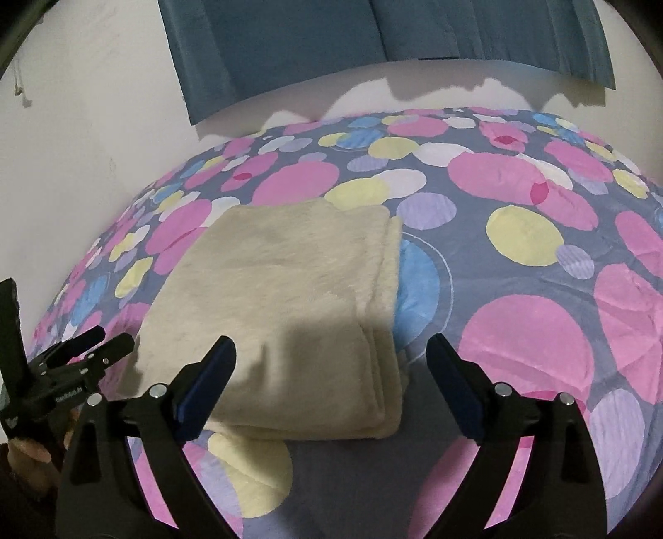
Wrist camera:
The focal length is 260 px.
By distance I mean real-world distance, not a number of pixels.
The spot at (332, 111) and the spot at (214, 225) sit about 62.5 cm from each other.
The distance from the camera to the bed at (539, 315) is 14.9 cm.
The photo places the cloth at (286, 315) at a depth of 18.0 cm.
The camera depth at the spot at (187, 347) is 17.3 cm.
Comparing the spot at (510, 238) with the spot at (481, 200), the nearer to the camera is the spot at (510, 238).
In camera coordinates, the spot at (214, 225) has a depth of 30.3 cm.
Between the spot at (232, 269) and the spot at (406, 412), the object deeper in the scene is the spot at (232, 269).
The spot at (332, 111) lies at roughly 71.0 cm from the camera.
